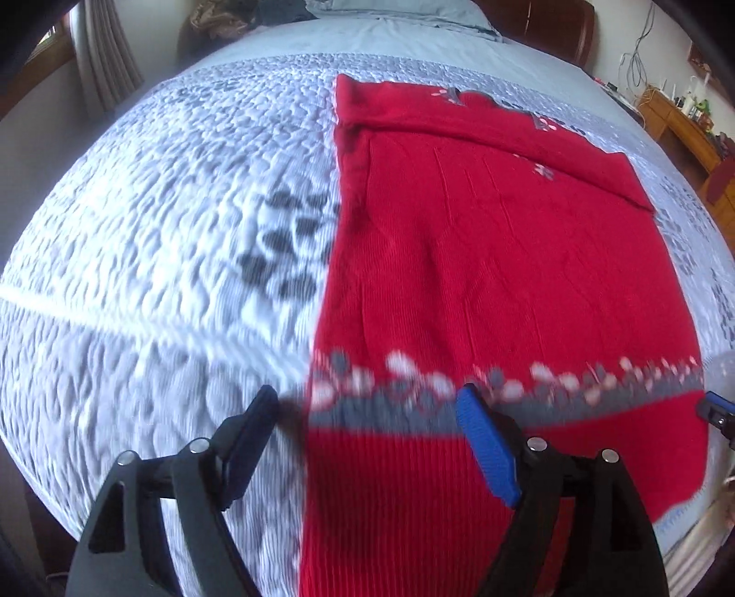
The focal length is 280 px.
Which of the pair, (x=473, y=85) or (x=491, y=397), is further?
(x=473, y=85)

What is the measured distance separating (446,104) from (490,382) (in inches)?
14.31

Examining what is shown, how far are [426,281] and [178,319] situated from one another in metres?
0.139

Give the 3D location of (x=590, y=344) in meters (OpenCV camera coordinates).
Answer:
(0.145, 0.021, 0.139)

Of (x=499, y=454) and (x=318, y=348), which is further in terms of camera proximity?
(x=318, y=348)

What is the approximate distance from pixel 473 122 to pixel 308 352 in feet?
1.106

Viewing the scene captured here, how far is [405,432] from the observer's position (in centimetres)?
11.3

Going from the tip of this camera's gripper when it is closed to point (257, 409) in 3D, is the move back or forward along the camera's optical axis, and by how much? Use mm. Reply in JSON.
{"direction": "back", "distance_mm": 37}

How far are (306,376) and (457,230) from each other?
0.130 m

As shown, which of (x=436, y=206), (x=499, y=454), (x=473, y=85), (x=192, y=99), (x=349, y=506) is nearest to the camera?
(x=499, y=454)

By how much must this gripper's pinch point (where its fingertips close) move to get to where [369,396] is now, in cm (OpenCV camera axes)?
(0.1, 0.2, -1.1)

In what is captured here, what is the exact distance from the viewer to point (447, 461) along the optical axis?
4.17 inches

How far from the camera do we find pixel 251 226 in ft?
0.538

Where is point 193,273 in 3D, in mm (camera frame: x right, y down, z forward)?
(-102, -22, 143)

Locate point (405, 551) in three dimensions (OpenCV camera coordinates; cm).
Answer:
(1.6, 10.0, 8.5)

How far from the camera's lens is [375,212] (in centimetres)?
17.4

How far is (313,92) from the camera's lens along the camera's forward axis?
0.957ft

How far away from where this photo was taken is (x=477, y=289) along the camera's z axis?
151 mm

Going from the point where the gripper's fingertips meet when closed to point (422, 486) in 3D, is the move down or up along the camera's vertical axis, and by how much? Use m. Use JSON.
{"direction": "down", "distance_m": 0.039}

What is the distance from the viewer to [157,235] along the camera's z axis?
15.6 cm

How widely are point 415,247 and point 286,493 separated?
0.147 m

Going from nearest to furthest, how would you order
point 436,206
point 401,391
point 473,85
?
point 401,391, point 436,206, point 473,85

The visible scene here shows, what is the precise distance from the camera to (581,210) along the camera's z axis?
0.692ft

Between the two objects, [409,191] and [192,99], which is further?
[192,99]

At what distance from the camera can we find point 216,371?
0.393 feet

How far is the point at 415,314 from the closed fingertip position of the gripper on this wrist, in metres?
0.042

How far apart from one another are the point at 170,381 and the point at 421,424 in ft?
0.404
